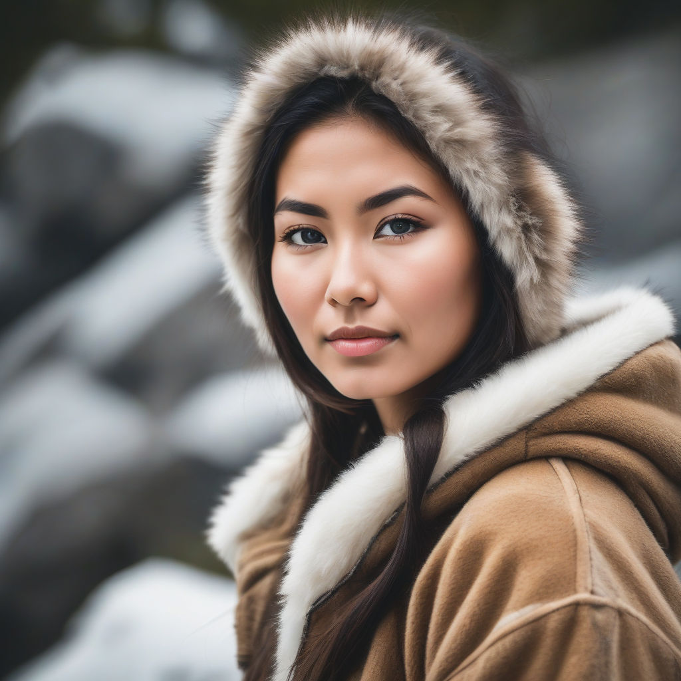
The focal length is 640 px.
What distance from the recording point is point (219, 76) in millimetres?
3686

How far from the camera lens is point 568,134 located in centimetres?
288

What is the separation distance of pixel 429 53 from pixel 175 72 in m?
3.08

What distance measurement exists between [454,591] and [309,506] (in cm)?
55

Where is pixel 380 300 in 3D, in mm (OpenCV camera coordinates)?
(55, -54, 878)

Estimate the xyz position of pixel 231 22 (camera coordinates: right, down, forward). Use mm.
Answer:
(-616, -1802, 3643)

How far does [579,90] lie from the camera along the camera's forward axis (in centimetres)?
293

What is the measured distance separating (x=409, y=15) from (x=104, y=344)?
2408 millimetres

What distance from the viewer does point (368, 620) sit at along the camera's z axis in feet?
2.64

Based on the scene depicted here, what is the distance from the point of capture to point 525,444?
0.77m

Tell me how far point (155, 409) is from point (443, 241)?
238cm

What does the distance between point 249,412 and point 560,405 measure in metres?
2.09

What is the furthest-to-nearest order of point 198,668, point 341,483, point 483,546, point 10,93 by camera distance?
point 10,93, point 198,668, point 341,483, point 483,546

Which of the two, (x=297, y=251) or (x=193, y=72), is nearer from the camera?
(x=297, y=251)

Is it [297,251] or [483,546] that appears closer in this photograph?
[483,546]

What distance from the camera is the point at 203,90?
3.55m

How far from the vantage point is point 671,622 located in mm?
658

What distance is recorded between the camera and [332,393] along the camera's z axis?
1183 mm

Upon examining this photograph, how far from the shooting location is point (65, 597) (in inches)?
105

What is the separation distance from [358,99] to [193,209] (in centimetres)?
266

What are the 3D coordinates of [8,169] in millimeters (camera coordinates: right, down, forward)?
(-1728, -891, 3346)

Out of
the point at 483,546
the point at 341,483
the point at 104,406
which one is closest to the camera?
the point at 483,546

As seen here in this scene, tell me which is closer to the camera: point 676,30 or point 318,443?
point 318,443
